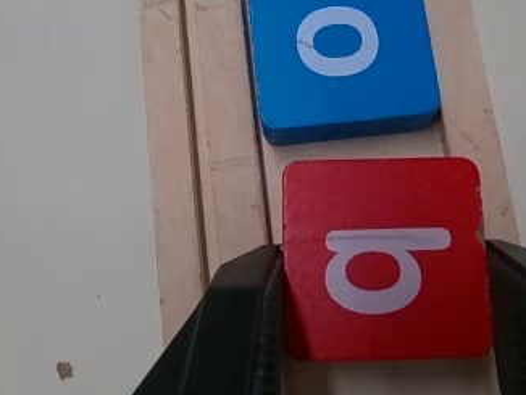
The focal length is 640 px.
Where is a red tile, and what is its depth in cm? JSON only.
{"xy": [386, 273], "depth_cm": 9.4}
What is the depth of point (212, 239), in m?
0.113
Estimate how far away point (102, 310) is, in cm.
12.7
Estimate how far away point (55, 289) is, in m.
0.129
